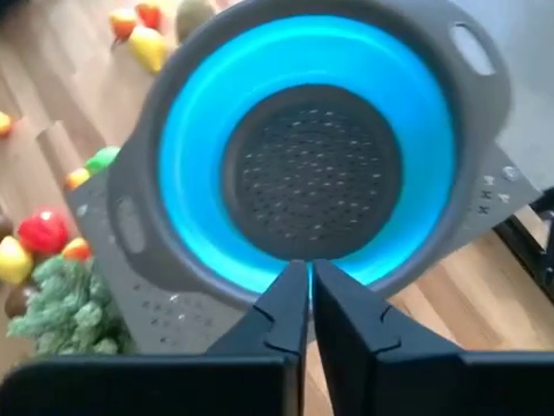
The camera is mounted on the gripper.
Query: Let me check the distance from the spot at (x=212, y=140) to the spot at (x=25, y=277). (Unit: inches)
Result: 14.9 inches.
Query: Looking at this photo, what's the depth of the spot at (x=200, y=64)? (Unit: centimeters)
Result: 23.7 centimeters.
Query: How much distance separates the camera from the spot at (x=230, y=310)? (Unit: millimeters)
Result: 286 millimeters.
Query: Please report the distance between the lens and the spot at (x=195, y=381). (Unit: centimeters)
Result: 3.4 centimeters.
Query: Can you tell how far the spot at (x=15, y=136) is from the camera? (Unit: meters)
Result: 0.526 meters.
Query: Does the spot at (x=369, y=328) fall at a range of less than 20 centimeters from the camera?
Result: Yes.
